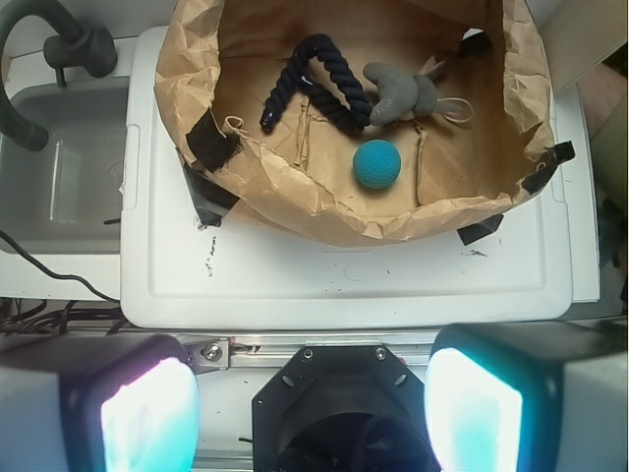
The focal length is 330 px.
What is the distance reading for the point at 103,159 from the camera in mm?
311

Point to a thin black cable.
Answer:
[49, 271]

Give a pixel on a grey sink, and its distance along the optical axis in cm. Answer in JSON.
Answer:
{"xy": [59, 166], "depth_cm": 31.3}

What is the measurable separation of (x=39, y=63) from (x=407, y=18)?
384mm

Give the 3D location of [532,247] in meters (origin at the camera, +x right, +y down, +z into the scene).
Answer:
(0.213, 0.006, 0.285)

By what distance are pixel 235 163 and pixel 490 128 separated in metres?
0.235

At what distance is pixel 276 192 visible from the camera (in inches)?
6.91

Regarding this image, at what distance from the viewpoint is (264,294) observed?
0.286 m

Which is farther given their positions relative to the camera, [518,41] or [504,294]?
[504,294]

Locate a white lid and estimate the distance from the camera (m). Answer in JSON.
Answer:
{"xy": [344, 279], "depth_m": 0.287}

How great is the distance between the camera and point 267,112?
28.7cm

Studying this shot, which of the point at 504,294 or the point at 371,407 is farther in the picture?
the point at 504,294

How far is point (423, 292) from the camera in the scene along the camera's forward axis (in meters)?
0.284

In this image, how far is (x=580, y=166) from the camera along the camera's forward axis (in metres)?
0.292

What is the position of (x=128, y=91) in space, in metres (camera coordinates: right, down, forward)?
(-0.171, -0.149, 0.314)

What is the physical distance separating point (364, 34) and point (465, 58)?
0.098 metres

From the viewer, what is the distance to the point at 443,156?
29.2cm

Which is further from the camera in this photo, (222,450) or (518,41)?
(222,450)

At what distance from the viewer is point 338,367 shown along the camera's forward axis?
0.265 meters

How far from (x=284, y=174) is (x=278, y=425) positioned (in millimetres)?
201
